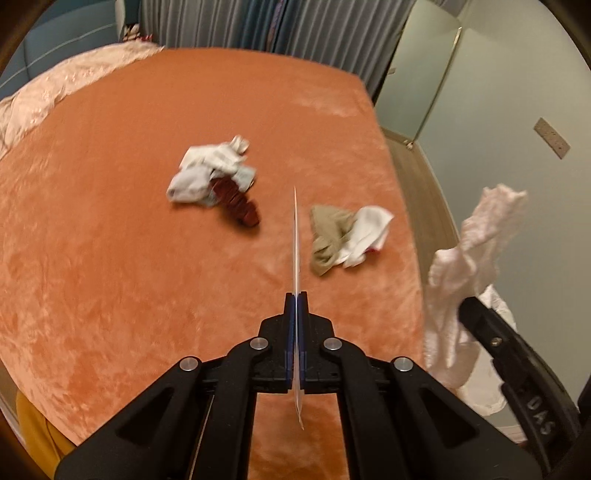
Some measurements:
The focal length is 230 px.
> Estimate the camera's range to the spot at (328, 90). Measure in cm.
Its depth is about 75.1 centimeters.
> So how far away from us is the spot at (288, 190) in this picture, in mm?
Around 373 millimeters.
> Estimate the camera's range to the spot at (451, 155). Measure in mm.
It's about 1259 millimeters away.
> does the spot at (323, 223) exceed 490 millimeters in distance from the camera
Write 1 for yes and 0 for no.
0
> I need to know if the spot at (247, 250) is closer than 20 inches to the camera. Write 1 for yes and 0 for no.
1
